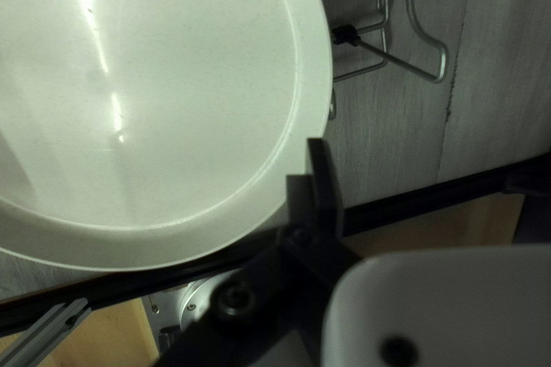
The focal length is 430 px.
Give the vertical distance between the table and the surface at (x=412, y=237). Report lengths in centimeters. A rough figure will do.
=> 0 cm
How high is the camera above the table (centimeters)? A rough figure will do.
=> 32 cm
